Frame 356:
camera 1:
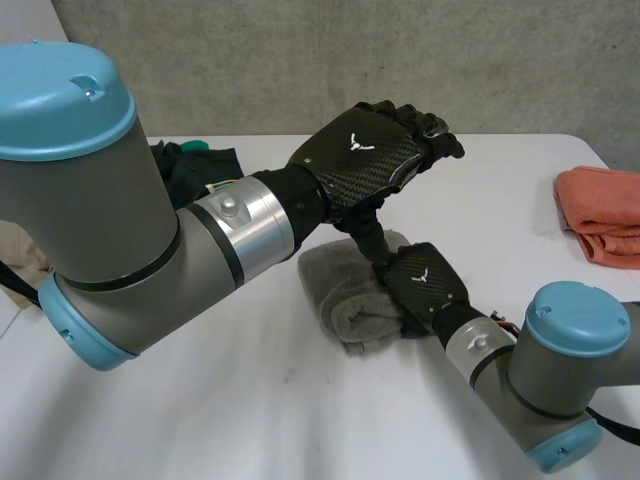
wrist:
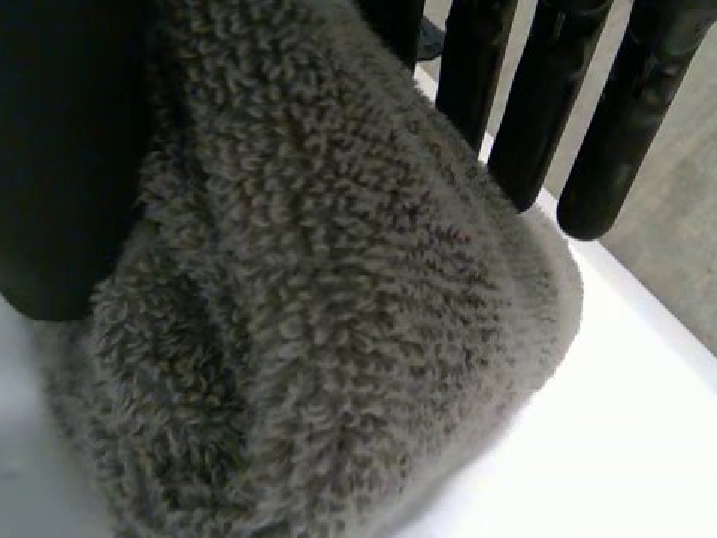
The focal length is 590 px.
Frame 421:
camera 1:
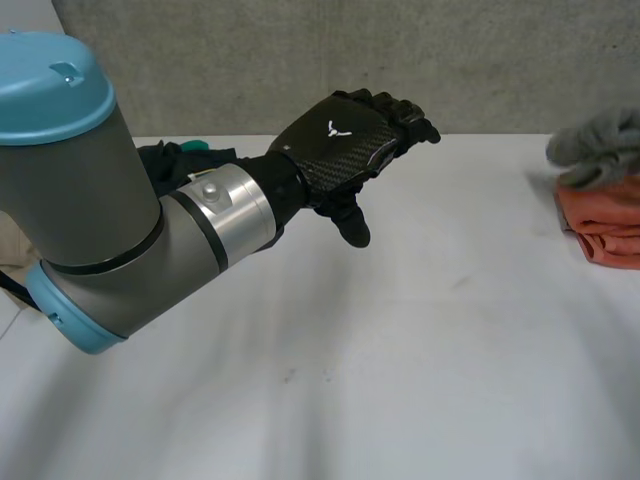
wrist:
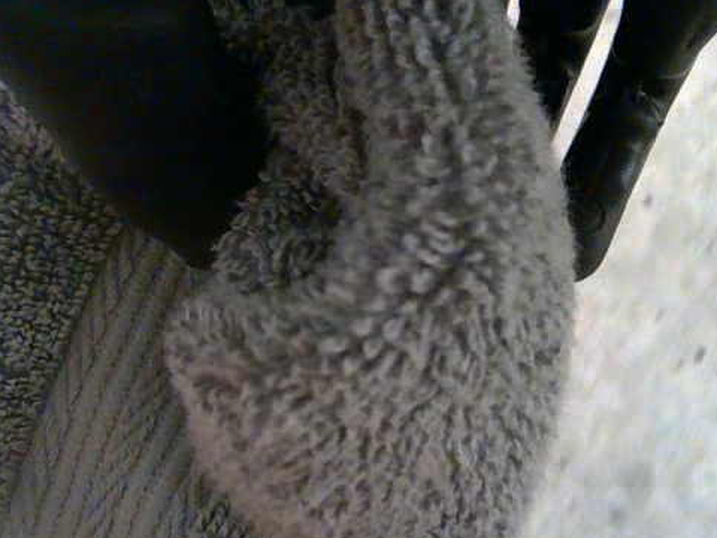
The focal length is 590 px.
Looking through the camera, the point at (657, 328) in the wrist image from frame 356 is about 46.8 cm away.
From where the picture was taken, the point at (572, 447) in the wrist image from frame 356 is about 20.7 cm away.
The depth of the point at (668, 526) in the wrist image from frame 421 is 41.6 cm.
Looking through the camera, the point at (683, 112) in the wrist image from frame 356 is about 59.4 cm away.
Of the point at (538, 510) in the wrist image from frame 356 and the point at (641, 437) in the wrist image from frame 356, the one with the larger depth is the point at (641, 437) in the wrist image from frame 356.
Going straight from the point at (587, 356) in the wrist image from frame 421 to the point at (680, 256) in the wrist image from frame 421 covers 11.7 cm.
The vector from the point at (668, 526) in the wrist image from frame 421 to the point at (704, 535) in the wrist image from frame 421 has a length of 2.6 cm.
